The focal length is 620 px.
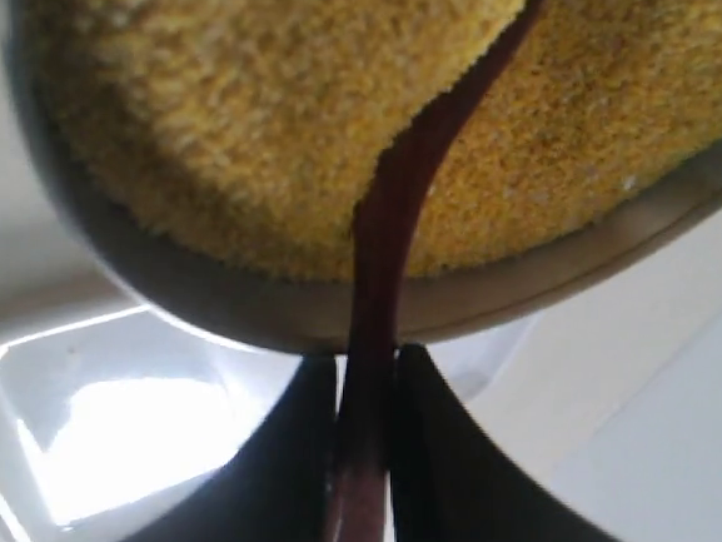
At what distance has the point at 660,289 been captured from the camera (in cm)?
45.5

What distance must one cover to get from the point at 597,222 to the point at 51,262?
13.3 cm

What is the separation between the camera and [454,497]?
0.072m

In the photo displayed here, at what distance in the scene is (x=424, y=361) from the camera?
0.112m

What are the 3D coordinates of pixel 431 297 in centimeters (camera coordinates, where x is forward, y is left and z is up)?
(13.1, -1.5, -0.6)

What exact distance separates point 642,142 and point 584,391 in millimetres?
496

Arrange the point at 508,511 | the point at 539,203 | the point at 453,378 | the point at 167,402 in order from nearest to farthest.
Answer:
the point at 508,511 → the point at 539,203 → the point at 167,402 → the point at 453,378

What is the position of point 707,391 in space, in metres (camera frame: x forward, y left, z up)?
(0.628, -0.347, -0.120)

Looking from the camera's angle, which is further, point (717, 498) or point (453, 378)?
point (717, 498)

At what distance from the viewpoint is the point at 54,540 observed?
10.63 inches

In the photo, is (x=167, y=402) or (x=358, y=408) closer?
(x=358, y=408)

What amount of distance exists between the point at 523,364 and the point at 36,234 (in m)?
0.344

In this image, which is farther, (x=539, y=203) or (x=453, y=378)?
(x=453, y=378)

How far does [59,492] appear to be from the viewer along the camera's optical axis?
0.798 feet

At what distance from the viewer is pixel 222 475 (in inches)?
3.03

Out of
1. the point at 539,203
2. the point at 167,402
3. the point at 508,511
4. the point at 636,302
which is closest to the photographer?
the point at 508,511

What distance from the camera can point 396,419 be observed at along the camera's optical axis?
0.106 m

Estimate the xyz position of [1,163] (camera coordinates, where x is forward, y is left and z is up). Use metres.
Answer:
(0.132, 0.076, 0.023)

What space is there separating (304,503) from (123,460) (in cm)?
20.4

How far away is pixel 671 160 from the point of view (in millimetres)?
133

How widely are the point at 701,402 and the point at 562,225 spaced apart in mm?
602

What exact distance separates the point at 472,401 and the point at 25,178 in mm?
350

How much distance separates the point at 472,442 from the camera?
86mm
